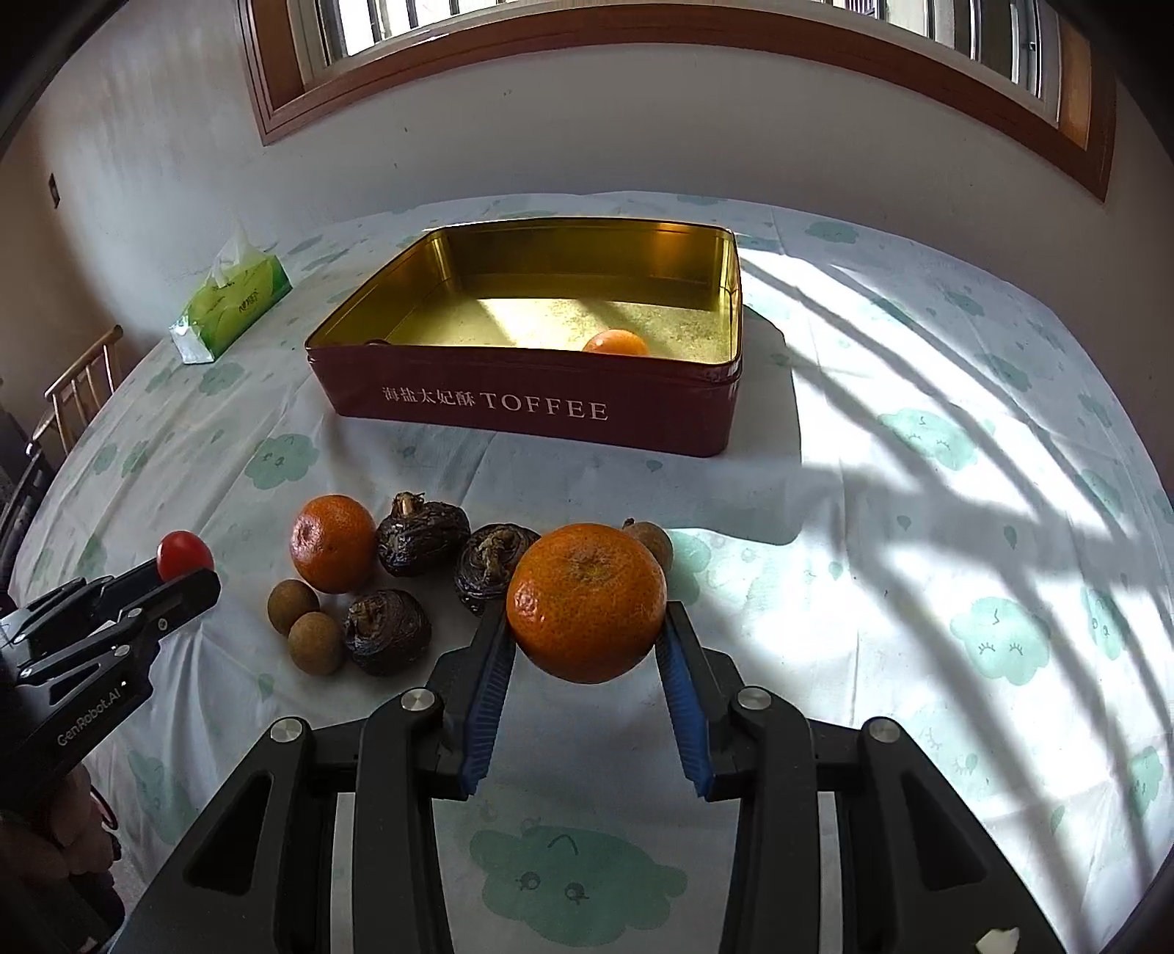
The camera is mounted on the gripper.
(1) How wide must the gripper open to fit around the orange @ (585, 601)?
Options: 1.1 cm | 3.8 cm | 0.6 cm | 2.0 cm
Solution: 3.8 cm
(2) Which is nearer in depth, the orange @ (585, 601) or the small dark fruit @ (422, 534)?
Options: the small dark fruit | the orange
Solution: the orange
